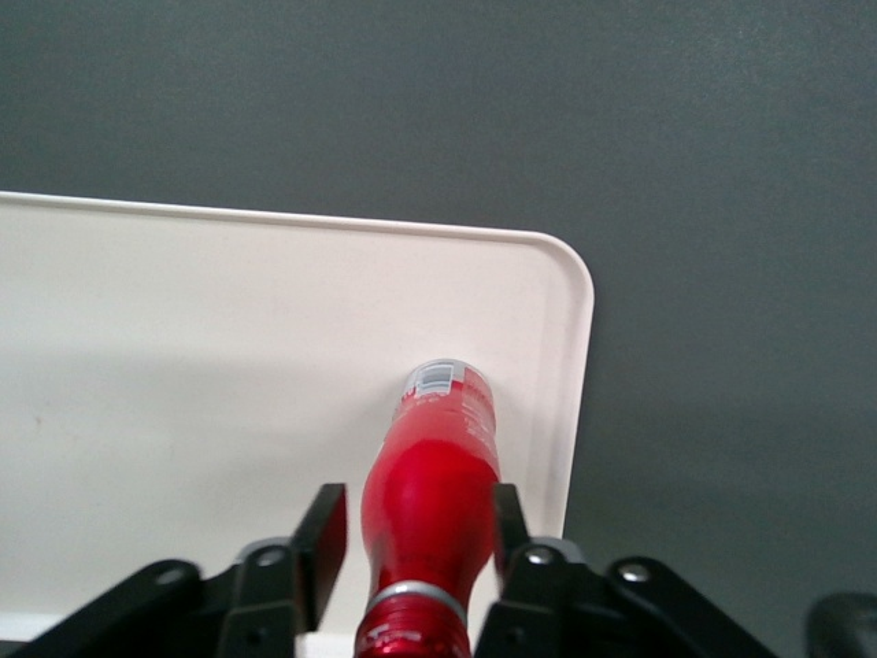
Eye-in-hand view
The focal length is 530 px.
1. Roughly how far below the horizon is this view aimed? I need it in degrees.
about 78 degrees
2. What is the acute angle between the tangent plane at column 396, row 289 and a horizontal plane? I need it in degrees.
about 1 degree
